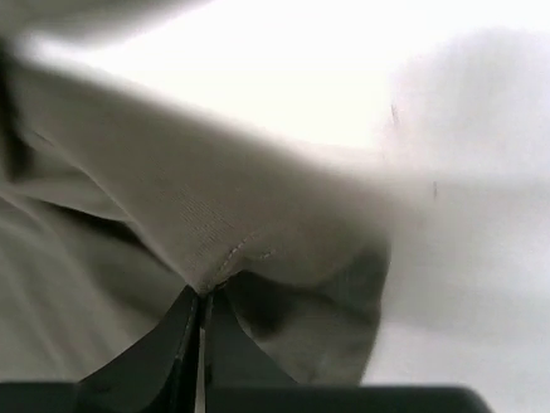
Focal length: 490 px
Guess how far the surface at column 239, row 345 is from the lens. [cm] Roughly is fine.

Its depth is about 10 cm.

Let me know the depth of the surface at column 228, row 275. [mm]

I'd estimate 204 mm.

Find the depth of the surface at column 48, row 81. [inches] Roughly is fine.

Estimated at 8 in.

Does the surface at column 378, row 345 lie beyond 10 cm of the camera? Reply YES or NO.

YES

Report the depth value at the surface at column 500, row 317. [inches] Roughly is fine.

Estimated at 7 in.

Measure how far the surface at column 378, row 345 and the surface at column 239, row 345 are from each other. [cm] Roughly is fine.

The distance is about 12 cm.

